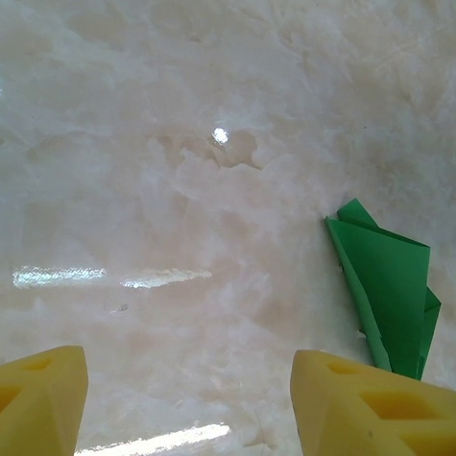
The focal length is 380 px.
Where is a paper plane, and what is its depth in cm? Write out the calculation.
Location: (385, 284)
Endpoints: (353, 301), (427, 275)
Size in the image = sqrt((427 - 353)**2 + (301 - 275)**2) = 78 px
Physical size ~ 5.9 cm
Distance from the camera = focal length * physical size / size in the image = 380 * 5.9 / 78 = 28.7 cm
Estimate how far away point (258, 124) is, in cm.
26.9
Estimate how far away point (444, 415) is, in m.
0.062
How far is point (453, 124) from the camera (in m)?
0.400
